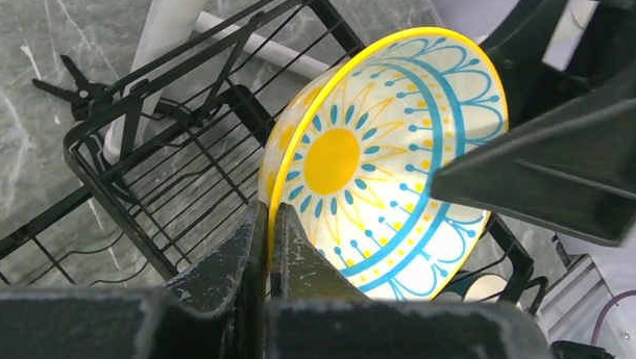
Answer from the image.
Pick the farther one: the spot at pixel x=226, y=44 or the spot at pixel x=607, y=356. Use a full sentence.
Checking the spot at pixel x=226, y=44 against the spot at pixel x=607, y=356, the farther from the camera turns out to be the spot at pixel x=607, y=356.
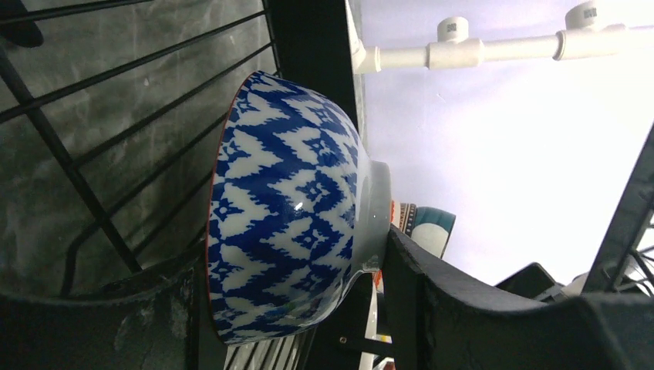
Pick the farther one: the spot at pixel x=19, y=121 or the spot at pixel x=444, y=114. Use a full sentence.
Checking the spot at pixel x=19, y=121 against the spot at pixel x=444, y=114, the farther from the camera turns out to be the spot at pixel x=444, y=114.
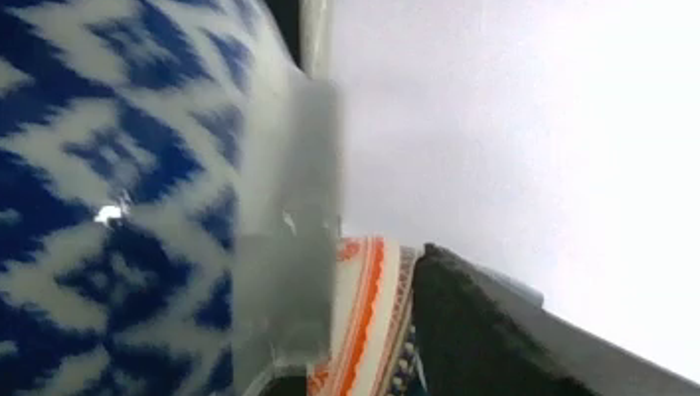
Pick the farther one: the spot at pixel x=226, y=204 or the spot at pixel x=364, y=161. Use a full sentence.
Checking the spot at pixel x=226, y=204 against the spot at pixel x=364, y=161, the farther from the camera turns out to be the spot at pixel x=364, y=161.
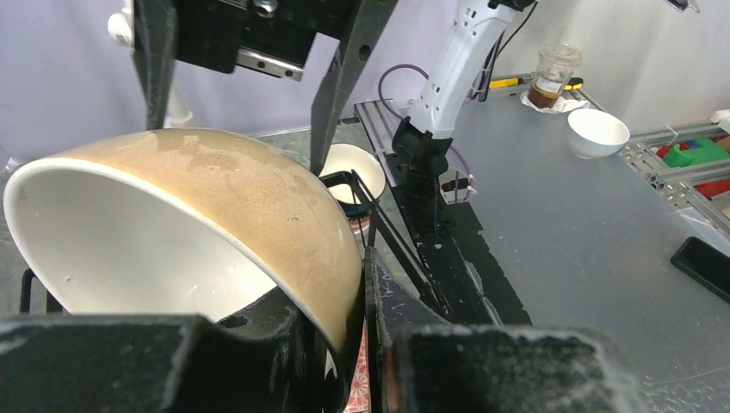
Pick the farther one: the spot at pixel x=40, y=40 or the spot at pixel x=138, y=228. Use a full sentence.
Checking the spot at pixel x=40, y=40 against the spot at pixel x=138, y=228, the farther from the camera turns out to be the spot at pixel x=40, y=40.
